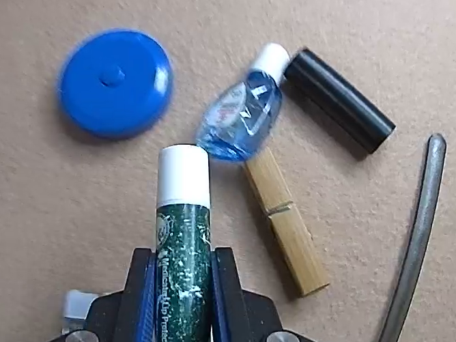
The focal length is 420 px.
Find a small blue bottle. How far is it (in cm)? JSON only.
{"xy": [238, 123], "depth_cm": 15.3}
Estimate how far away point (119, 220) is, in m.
0.173
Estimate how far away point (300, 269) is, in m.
0.146
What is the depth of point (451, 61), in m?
0.177
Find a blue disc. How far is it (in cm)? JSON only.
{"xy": [117, 80], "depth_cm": 17.6}
